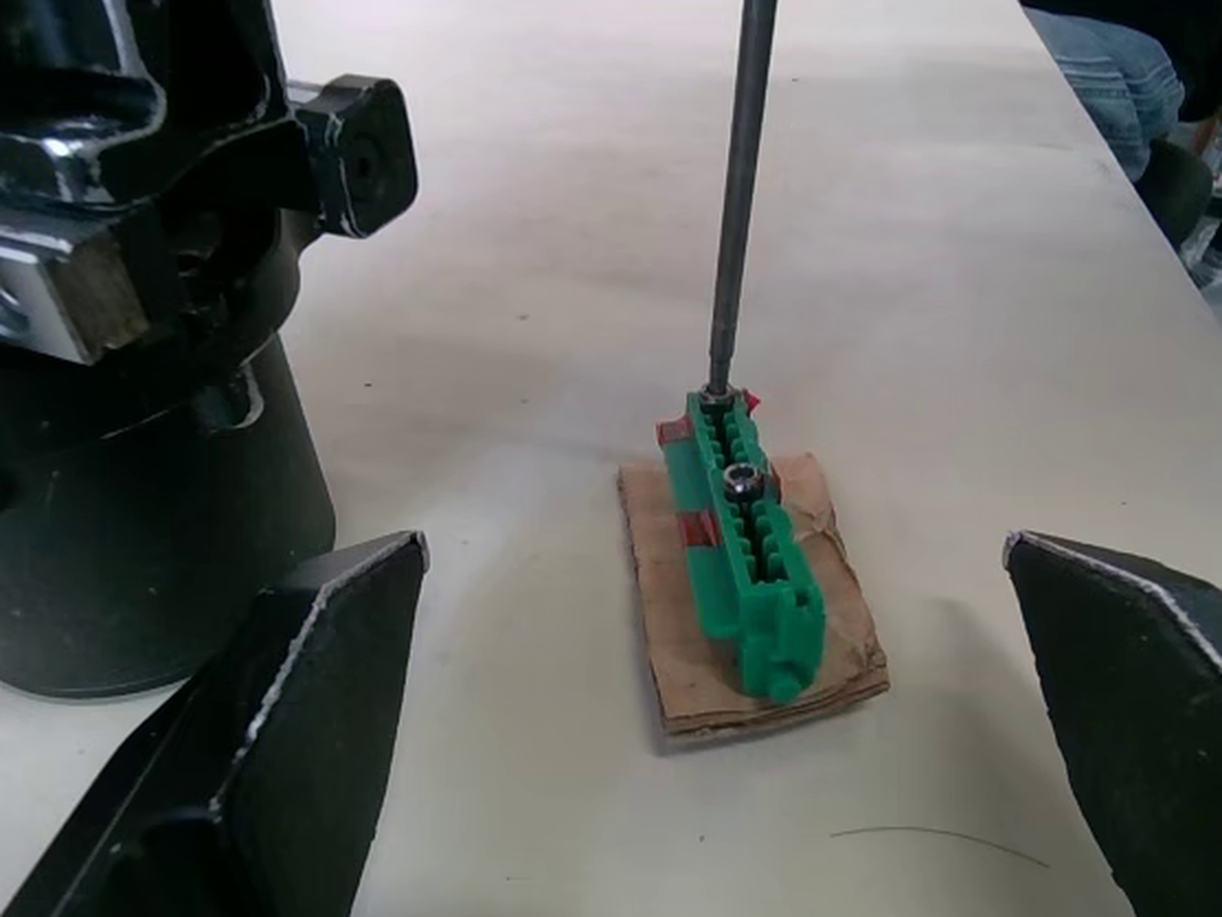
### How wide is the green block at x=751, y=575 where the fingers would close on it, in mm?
The green block at x=751, y=575: about 13 mm.

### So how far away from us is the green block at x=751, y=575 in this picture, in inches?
Somewhere near 3.9 in.

